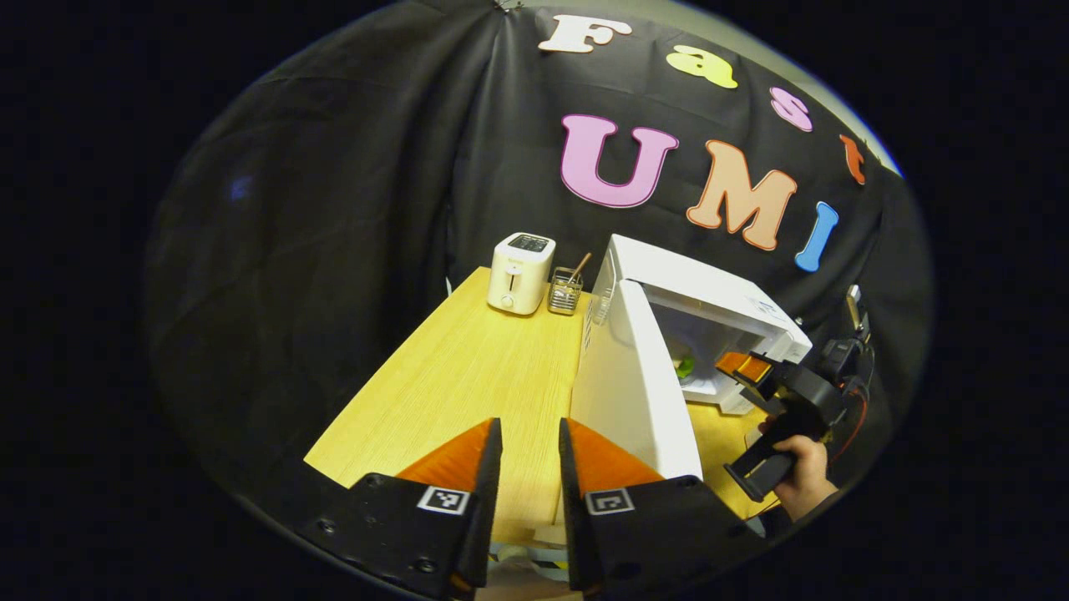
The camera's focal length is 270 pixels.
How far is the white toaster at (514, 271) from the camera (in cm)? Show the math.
Real size ≈ 12.9 cm
Endpoints: (491, 266), (547, 279)
Apparent size = √((547 - 491)² + (279 - 266)²) = 57 px
Distance = focal length · real size / apparent size = 270 · 12.9 / 57 = 61.1 cm
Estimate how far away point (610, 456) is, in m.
0.101
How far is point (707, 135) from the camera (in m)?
0.456
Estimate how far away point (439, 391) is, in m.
0.375
